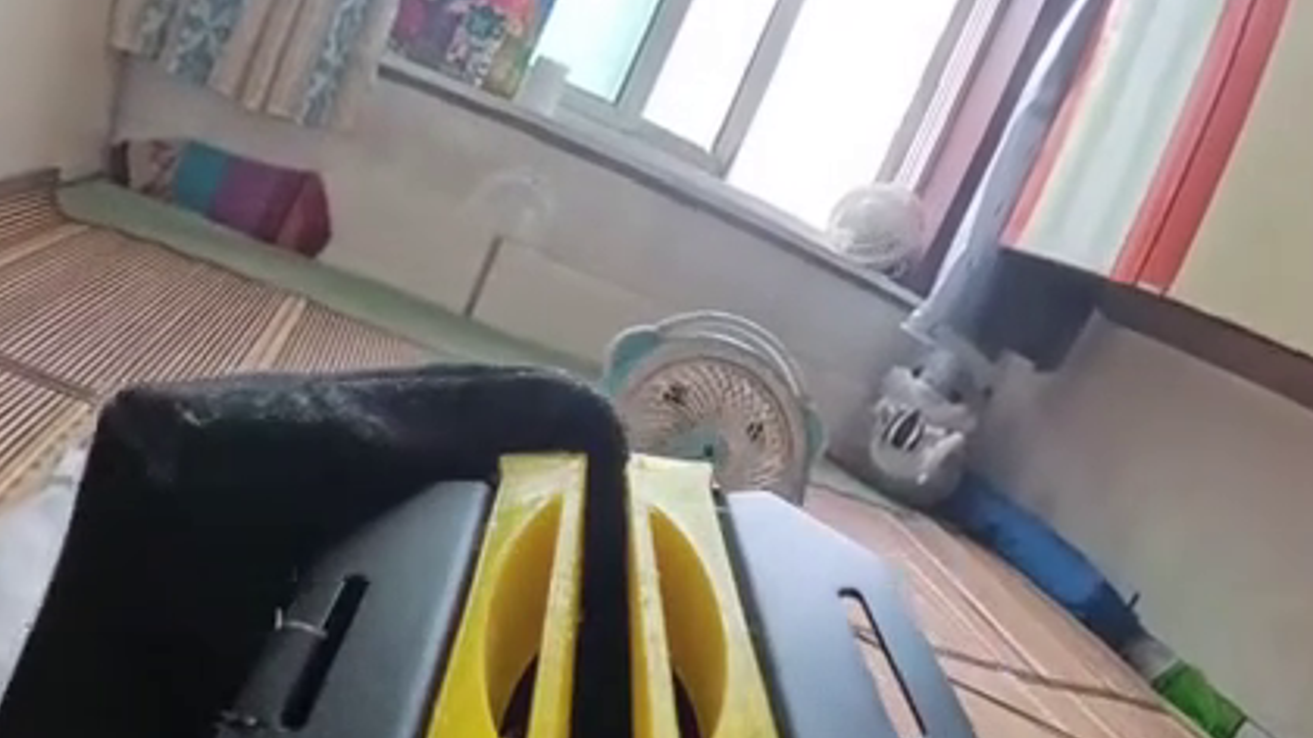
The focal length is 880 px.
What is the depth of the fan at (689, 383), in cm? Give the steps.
Real size ≈ 32.0 cm
Opposite edges: (612, 349), (823, 443)
Apparent size = √((823 − 612)² + (443 − 349)²) = 231 px
Distance from the camera = focal length × real size ÷ apparent size = 880 × 32.0 ÷ 231 = 121.9 cm
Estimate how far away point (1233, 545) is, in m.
1.760
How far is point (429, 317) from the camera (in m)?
2.002
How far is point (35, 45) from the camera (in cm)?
127.9
